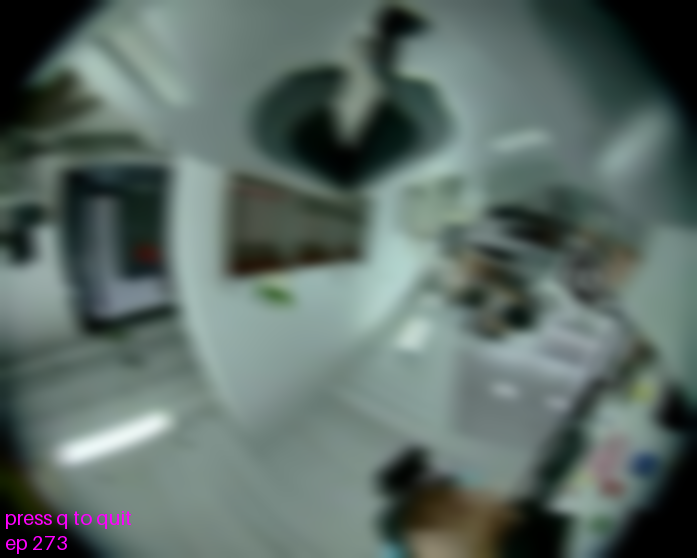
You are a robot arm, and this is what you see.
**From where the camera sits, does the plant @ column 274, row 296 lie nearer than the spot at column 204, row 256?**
Nope

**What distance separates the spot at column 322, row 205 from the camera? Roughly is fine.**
~83 cm

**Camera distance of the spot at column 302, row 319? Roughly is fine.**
~98 cm

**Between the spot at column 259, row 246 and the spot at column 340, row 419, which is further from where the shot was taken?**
The spot at column 340, row 419

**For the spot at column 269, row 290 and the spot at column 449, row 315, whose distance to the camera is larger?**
The spot at column 449, row 315

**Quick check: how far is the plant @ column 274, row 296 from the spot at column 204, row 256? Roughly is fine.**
~30 cm

